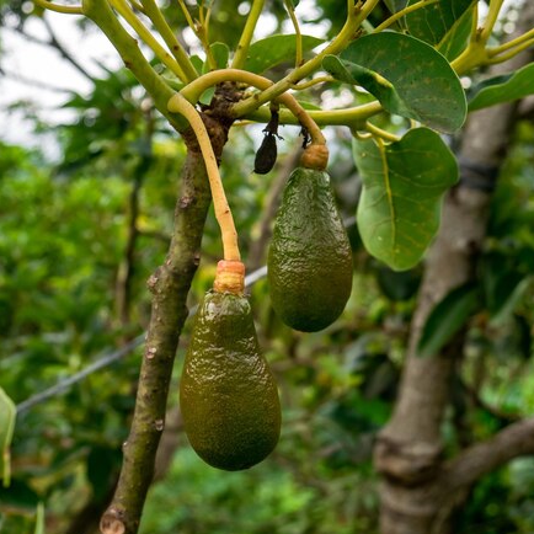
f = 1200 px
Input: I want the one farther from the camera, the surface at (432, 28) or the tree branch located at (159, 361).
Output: The surface at (432, 28).
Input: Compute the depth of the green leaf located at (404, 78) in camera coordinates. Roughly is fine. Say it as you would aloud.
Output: Seventy-four centimetres.
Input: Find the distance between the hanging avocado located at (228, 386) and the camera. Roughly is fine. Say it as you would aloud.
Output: Seventy-four centimetres.
